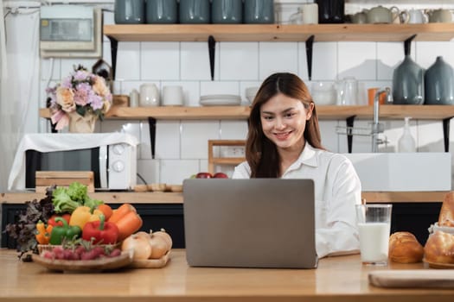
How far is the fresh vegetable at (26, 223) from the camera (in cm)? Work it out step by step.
Endpoints: (55, 185), (11, 247)
Real span ≈ 19.5 cm
Apparent span = √((55 − 11)² + (247 − 185)²) = 76 px
Focal length ≈ 690 px
Distance from the camera = focal length × real span / apparent span = 690 × 19.5 / 76 = 177.0 cm
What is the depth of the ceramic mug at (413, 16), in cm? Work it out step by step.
Endpoints: (399, 16), (427, 16)
Real span ≈ 15.8 cm
Apparent span = 427 − 399 = 28 px
Distance from the camera = focal length × real span / apparent span = 690 × 15.8 / 28 = 389.4 cm
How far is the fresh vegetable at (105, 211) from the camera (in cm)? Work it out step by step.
Endpoints: (99, 204), (109, 218)
Real span ≈ 4.3 cm
Apparent span = √((109 − 99)² + (218 − 204)²) = 17 px
Distance from the camera = focal length × real span / apparent span = 690 × 4.3 / 17 = 174.5 cm
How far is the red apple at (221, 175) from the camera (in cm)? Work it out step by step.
Endpoints: (212, 176), (227, 176)
Real span ≈ 7.9 cm
Apparent span = 227 − 212 = 15 px
Distance from the camera = focal length × real span / apparent span = 690 × 7.9 / 15 = 363.4 cm
